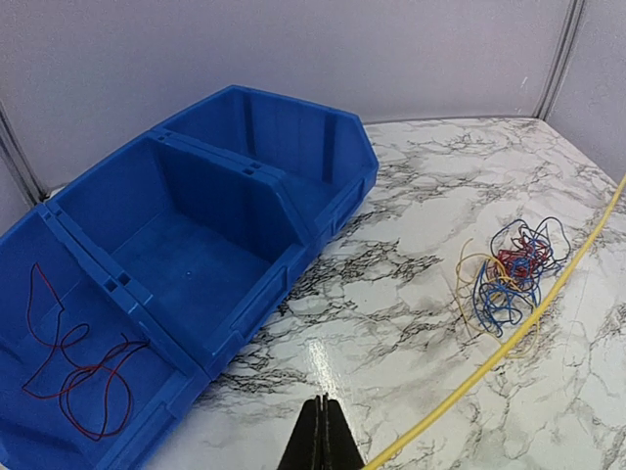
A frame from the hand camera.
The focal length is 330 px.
Between pixel (203, 422) and pixel (526, 326), the one closer to the camera is pixel (203, 422).
Between pixel (470, 335) and pixel (313, 69), the one closer to the camera is pixel (470, 335).
Between pixel (230, 303) and pixel (300, 119), the one closer to the camera is pixel (230, 303).
The camera is separated from pixel (83, 190) by 29.0 cm.
The Euclidean distance from pixel (230, 303) to pixel (526, 326) measures 31.7 cm.
Pixel (300, 119) and pixel (203, 422) are 35.7 cm apart.
